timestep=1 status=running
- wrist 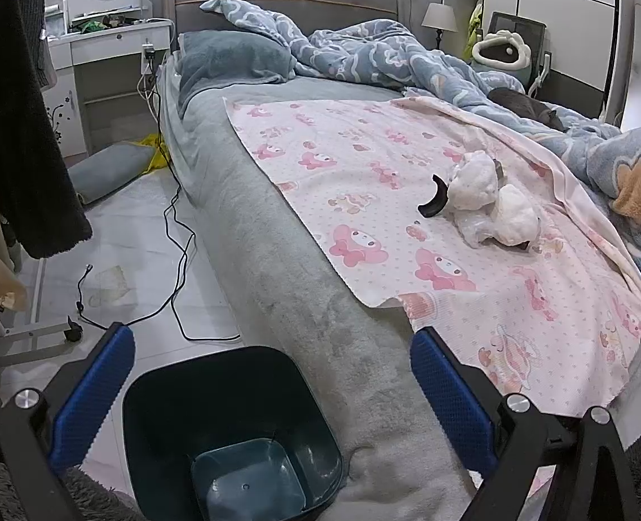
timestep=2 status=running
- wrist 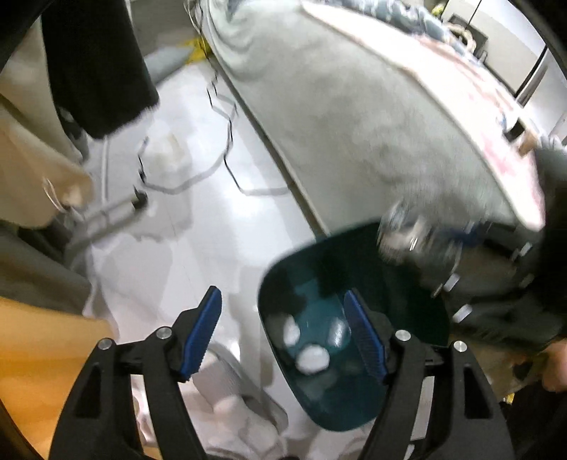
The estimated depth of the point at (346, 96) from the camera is 10 inches.
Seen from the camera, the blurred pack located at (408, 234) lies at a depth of 6 inches.
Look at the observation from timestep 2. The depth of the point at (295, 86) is 14 inches.
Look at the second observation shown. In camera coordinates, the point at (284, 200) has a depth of 23 inches.
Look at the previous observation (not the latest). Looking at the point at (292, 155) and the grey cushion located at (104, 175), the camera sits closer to the point at (292, 155).
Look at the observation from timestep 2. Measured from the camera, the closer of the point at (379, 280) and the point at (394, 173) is the point at (394, 173).
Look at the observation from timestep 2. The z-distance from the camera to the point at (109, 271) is 17 inches.
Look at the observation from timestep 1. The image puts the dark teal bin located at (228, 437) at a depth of 21 inches.
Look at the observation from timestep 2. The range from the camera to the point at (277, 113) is 18 inches.
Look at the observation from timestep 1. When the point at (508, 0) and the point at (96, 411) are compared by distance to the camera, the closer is the point at (96, 411).
